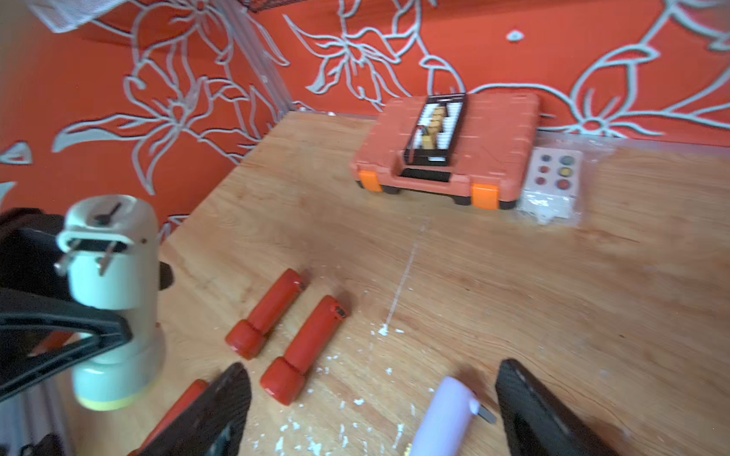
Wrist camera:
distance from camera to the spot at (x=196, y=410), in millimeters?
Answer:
78 millimeters from the camera.
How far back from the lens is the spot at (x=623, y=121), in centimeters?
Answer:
About 40.4 centimeters.
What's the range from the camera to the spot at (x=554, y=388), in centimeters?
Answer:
Estimated at 27.8 centimeters.
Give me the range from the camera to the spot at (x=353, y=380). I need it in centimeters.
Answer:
Depth: 35.0 centimeters.
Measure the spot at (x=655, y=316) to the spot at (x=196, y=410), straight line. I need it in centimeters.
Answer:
38.7 centimeters or so.
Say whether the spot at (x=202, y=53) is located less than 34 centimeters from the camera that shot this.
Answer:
Nope.
